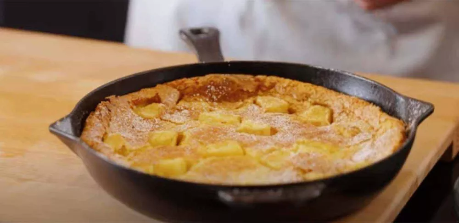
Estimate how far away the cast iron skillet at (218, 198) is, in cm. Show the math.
Endpoints: (49, 130), (416, 130)
True size: about 27.6 cm
Size in the image = 416 - 49 = 367 px
Focal length: about 950 px
Distance = focal length * true size / size in the image = 950 * 27.6 / 367 = 71.4 cm
